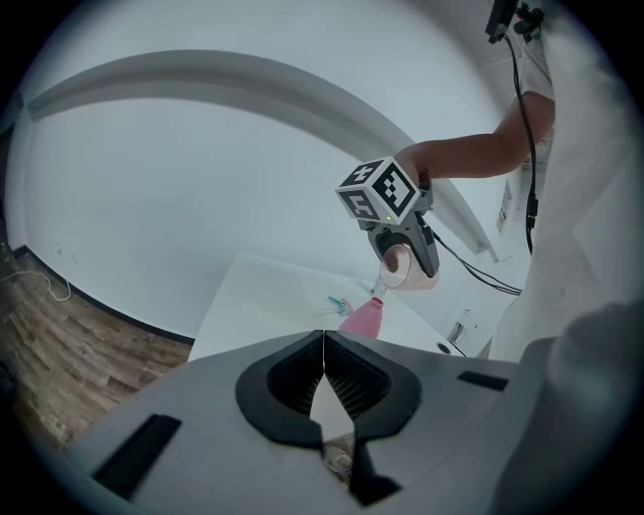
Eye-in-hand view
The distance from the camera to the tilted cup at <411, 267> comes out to 231 millimetres.
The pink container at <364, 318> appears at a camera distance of 261 millimetres.
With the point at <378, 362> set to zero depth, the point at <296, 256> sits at 635 millimetres.
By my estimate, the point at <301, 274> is 609 millimetres from the camera.
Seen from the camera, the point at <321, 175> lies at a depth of 602 millimetres.
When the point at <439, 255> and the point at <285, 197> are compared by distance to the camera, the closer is the point at <285, 197>.
